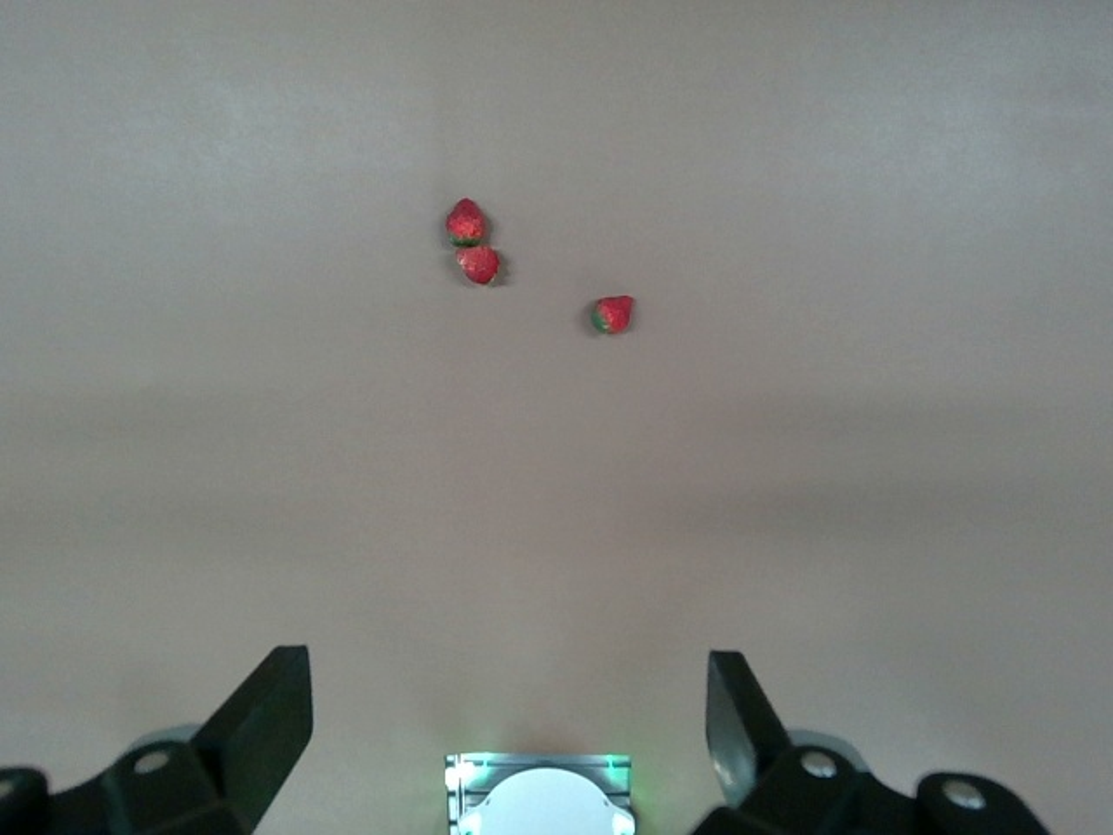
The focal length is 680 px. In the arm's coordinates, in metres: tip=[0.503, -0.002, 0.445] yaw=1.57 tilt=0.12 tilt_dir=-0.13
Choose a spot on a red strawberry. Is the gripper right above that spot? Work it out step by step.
Red strawberry: pixel (465, 225)
Spot straight below the gripper: (551, 368)
Gap right in the picture ≈ -0.066 m
Gap up in the picture ≈ 0.122 m
Picture right, in the arm's axes = (cos(yaw), sin(yaw)) = (cos(1.57), sin(1.57)) = (0.001, 1.000)
Picture up, in the arm's axes = (-sin(yaw), cos(yaw)) = (-1.000, 0.001)
Move = gap right × picture right + gap up × picture up = -0.066 × (0.001, 1.000) + 0.122 × (-1.000, 0.001) = (-0.122, -0.066) m
New position = tip + move = (0.503, -0.002) + (-0.122, -0.066) = (0.381, -0.068) m
Distance to move = √((-0.122)² + (-0.066)²) = 0.139 m
Lined up (within 0.02 m)? 0.139 ≥ 0.02, so no
